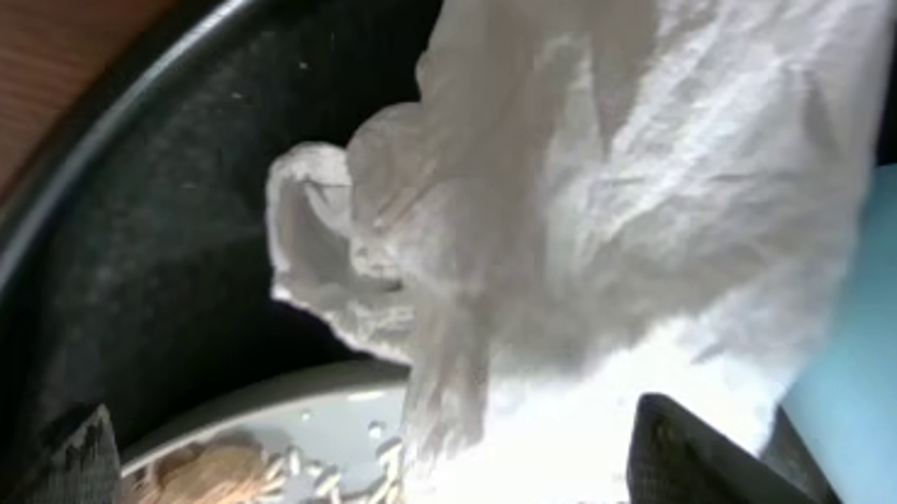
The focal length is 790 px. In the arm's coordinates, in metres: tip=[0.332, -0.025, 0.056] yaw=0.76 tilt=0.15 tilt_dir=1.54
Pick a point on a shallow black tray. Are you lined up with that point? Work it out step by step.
Shallow black tray: pixel (110, 308)
Spot straight below the gripper: (348, 275)
Gap right in the image ~ -0.044 m
Gap up in the image ~ -0.016 m
Image right, in the arm's axes = (cos(yaw), sin(yaw)) = (cos(0.76), sin(0.76)) = (0.725, 0.689)
Image up, in the arm's axes = (-sin(yaw), cos(yaw)) = (-0.689, 0.725)
Move = gap right * image right + gap up * image up = -0.044 * (0.725, 0.689) + (-0.016) * (-0.689, 0.725) = (-0.021, -0.042) m
Goal = tip + move = (0.332, -0.025) + (-0.021, -0.042) = (0.311, -0.067) m
Distance to move = sqrt((-0.021)**2 + (-0.042)**2) = 0.047 m
Lined up (within 0.02 m)? 0.047 >= 0.02, so no
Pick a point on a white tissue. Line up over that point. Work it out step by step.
White tissue: pixel (569, 232)
Spot straight below the gripper: (348, 275)
Gap right in the image ~ 0.026 m
Gap up in the image ~ 0.022 m
Image right, in the arm's axes = (cos(yaw), sin(yaw)) = (cos(0.76), sin(0.76)) = (0.725, 0.689)
Image up, in the arm's axes = (-sin(yaw), cos(yaw)) = (-0.689, 0.725)
Move = gap right * image right + gap up * image up = 0.026 * (0.725, 0.689) + 0.022 * (-0.689, 0.725) = (0.004, 0.034) m
Goal = tip + move = (0.332, -0.025) + (0.004, 0.034) = (0.336, 0.009) m
Distance to move = sqrt(0.004**2 + 0.034**2) = 0.034 m
Lined up to begin with (within 0.02 m)? 0.034 >= 0.02, so no
